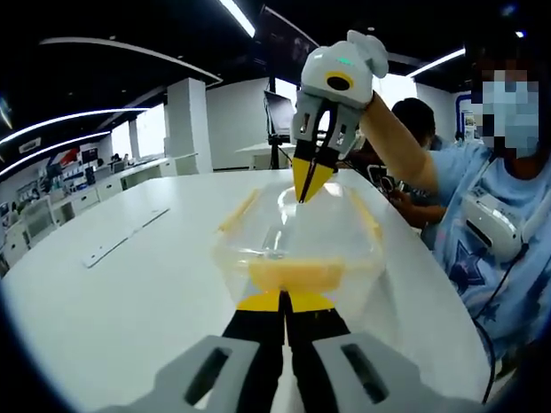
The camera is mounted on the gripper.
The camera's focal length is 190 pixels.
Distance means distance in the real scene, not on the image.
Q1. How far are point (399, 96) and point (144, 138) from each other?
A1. 772.0 centimetres

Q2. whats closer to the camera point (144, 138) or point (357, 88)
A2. point (357, 88)

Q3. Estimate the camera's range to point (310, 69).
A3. 14.1 centimetres

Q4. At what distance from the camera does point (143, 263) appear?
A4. 23.9 centimetres

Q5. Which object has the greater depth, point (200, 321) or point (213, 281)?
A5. point (213, 281)

